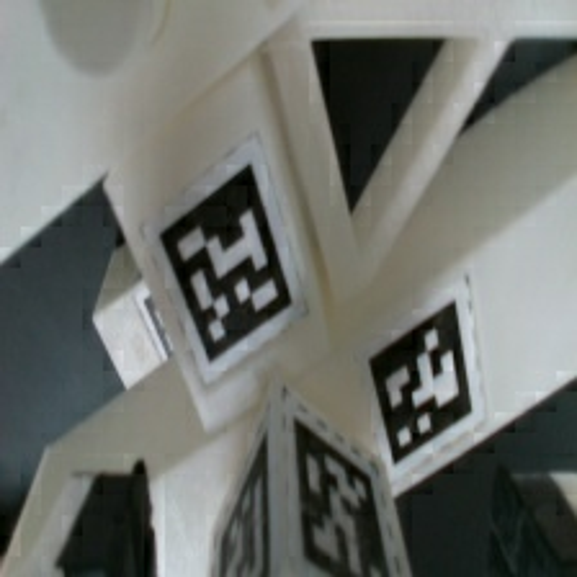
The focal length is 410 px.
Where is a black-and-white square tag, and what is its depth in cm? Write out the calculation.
Position in the image: (222, 251)
Edges: (169, 283), (284, 239)
Apparent size = sqrt((284 - 169)^2 + (283 - 239)^2) = 123 px
Actual size ≈ 2.4 cm
Distance from the camera = focal length * actual size / apparent size = 410 * 2.4 / 123 = 8.0 cm
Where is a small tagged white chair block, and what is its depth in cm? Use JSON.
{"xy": [305, 501], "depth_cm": 7.3}
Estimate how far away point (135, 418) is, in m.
0.113
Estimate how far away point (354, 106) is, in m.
0.175
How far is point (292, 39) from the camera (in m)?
0.079
